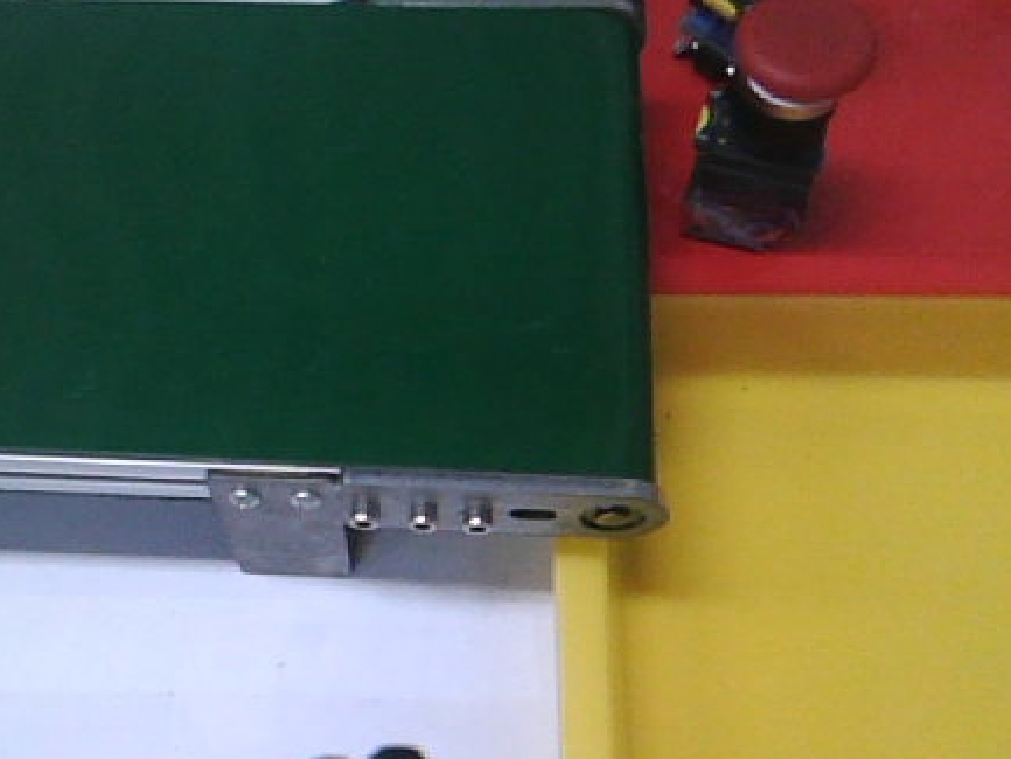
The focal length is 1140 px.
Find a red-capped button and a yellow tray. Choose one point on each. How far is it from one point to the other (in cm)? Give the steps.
Red-capped button: pixel (806, 50), depth ≈ 31.6 cm
Yellow tray: pixel (837, 685), depth ≈ 32.8 cm
Offset in the image plane ≈ 17.6 cm
Depth offset = 32.8 - 31.6 = 1.2 cm
Distance = √(offset in the image plane² + depth offset²) = √(17.6² + 1.2²) = 17.6 cm
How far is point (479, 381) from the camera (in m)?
0.294
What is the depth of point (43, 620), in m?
0.353
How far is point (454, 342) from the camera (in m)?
0.299
